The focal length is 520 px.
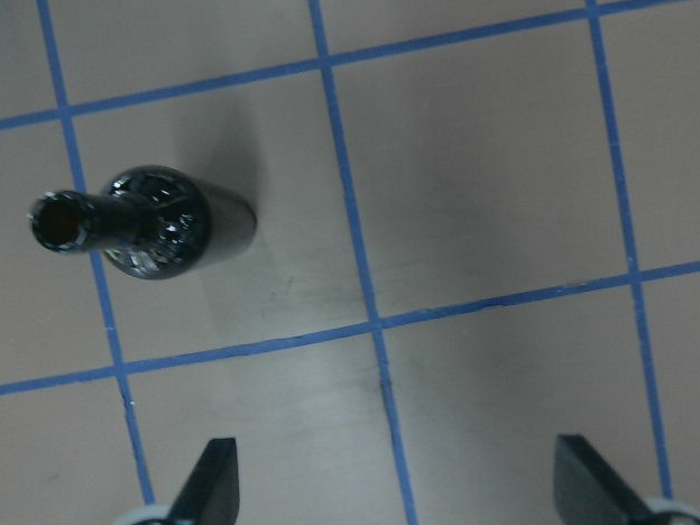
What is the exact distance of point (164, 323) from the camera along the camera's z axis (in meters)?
0.48

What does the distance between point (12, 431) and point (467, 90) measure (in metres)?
0.53

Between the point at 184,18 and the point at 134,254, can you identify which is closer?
the point at 134,254

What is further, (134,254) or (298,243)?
(298,243)

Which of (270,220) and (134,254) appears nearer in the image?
(134,254)

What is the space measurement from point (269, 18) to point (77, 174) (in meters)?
0.22

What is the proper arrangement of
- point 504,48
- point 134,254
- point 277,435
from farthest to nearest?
point 277,435, point 504,48, point 134,254

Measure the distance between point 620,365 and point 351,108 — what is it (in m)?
0.34

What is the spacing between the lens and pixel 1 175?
0.48 metres

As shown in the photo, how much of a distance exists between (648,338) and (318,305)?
30.7 cm

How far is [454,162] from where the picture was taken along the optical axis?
0.47m

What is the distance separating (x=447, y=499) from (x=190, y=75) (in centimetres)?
45.9

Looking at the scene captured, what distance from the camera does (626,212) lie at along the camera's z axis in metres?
0.47

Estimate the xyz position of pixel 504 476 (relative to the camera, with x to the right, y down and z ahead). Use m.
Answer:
(0.145, 0.202, 0.489)

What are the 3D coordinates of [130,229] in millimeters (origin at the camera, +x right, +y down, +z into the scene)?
(-111, -17, 263)

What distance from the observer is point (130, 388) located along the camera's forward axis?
489 mm

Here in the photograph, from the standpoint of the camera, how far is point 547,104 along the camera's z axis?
0.46 m

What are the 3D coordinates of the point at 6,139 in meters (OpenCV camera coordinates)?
(-0.314, -0.112, 0.474)

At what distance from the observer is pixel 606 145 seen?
1.526 ft

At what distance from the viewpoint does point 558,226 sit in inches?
18.55

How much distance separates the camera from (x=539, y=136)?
1.528ft

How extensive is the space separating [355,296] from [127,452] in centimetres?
26.2

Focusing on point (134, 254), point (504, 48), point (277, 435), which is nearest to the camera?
point (134, 254)
